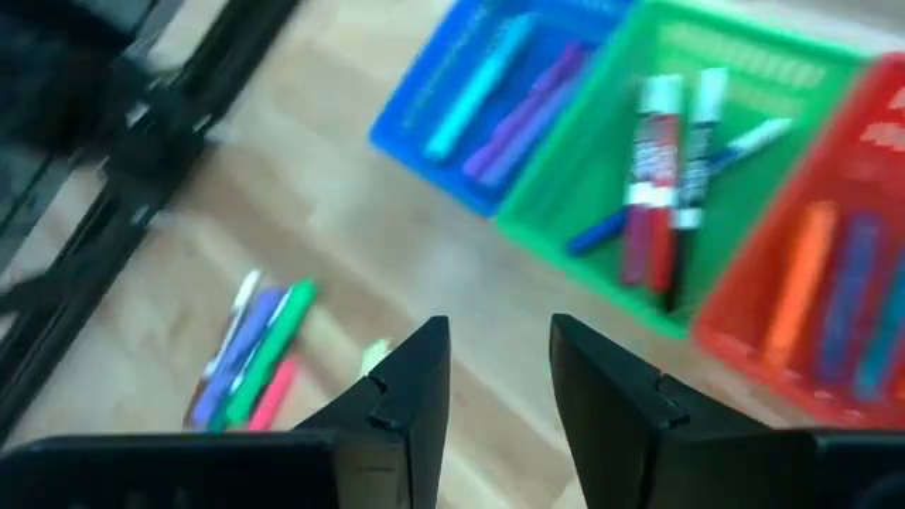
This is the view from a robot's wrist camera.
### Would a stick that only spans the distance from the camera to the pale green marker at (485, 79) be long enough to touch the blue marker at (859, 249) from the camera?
yes

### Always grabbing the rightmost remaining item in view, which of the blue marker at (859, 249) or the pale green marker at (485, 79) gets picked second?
the pale green marker

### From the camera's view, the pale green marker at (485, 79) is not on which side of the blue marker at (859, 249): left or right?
right

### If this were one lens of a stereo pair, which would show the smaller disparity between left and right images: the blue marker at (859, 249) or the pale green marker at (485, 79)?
the pale green marker

